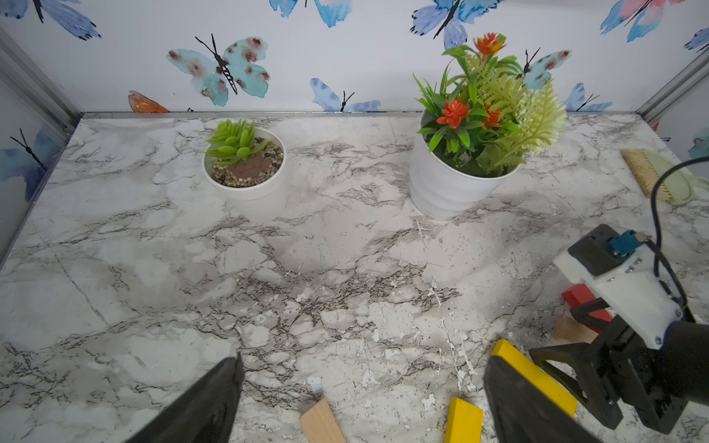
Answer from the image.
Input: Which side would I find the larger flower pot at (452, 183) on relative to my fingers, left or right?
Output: right
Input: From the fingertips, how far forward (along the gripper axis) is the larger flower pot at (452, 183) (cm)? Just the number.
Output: 21.5
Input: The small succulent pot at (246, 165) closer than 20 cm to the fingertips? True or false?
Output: False.
